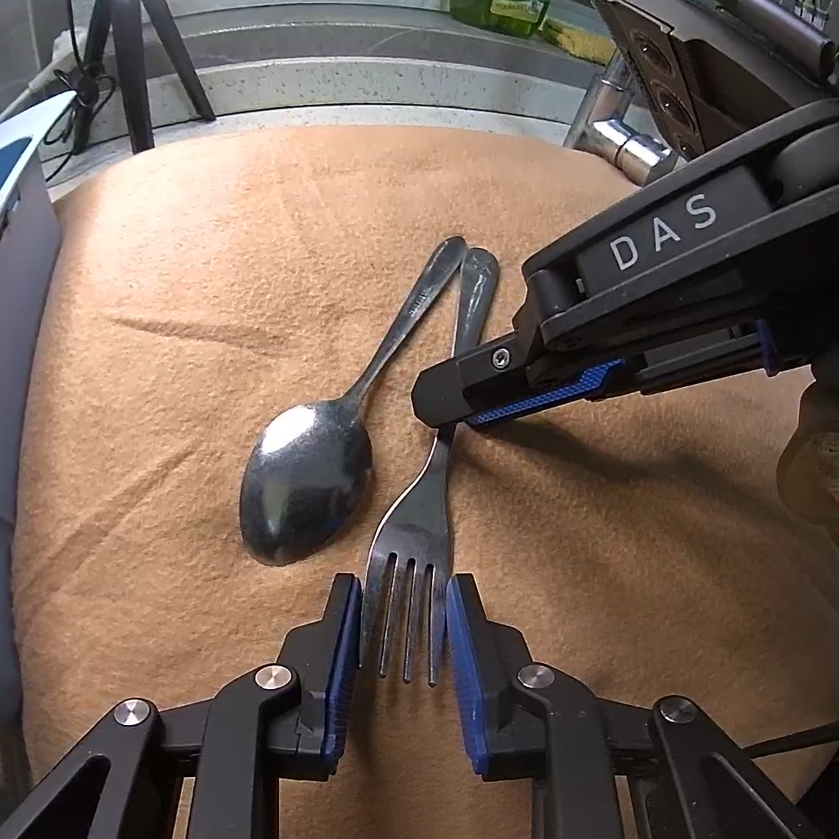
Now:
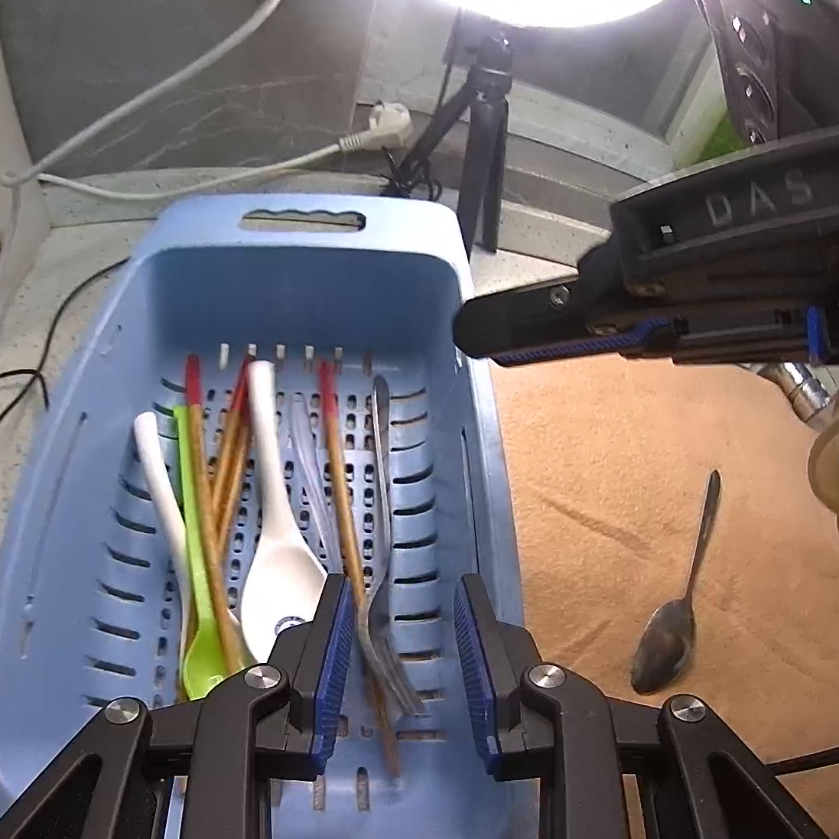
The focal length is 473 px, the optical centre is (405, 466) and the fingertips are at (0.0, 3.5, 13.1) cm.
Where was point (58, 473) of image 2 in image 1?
out of view
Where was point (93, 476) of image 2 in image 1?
out of view
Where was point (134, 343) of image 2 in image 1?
out of view
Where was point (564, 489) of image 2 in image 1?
[148, 303]
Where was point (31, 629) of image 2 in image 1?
out of view
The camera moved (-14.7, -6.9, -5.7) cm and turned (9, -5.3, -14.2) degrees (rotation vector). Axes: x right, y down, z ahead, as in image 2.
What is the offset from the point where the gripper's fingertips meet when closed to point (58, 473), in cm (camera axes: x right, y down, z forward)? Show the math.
Same point in image 1: out of view, so can't triangulate
Depth ≈ 14.9 cm
Right of the camera ≈ -13.6 cm
Down from the camera ≈ 0.3 cm
Offset = (right, down, depth) - fingertips = (-13.6, 0.3, 14.9) - (0.0, 3.5, 13.1) = (-13.6, -3.2, 1.8) cm
Between the fingers? no
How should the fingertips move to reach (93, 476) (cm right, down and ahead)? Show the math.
Same point in image 1: out of view, so can't triangulate
Depth ≈ 17.5 cm
Right of the camera ≈ -13.7 cm
Down from the camera ≈ 0.4 cm
Offset = (right, down, depth) - fingertips = (-13.7, 0.4, 17.5) - (0.0, 3.5, 13.1) = (-13.7, -3.1, 4.4) cm
Between the fingers? no
